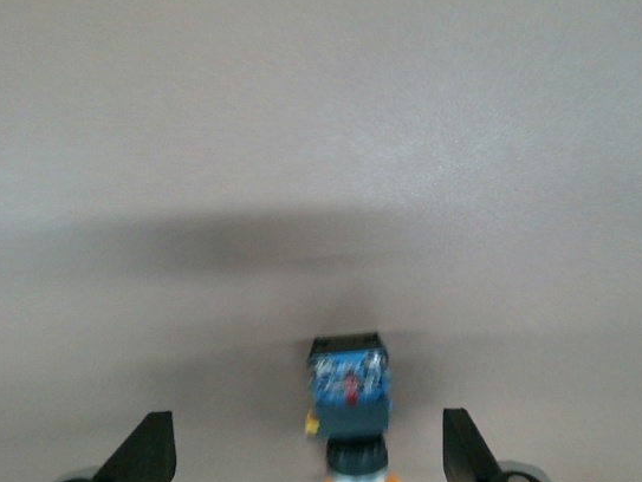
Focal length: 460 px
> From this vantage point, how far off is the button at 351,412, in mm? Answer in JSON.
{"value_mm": 195}
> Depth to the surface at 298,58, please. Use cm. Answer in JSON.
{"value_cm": 20.7}
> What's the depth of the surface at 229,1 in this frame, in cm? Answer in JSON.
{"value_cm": 20.5}
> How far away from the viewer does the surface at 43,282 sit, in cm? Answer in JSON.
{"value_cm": 22.3}
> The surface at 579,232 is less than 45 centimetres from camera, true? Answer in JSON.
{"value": true}
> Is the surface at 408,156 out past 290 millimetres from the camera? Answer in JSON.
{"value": false}
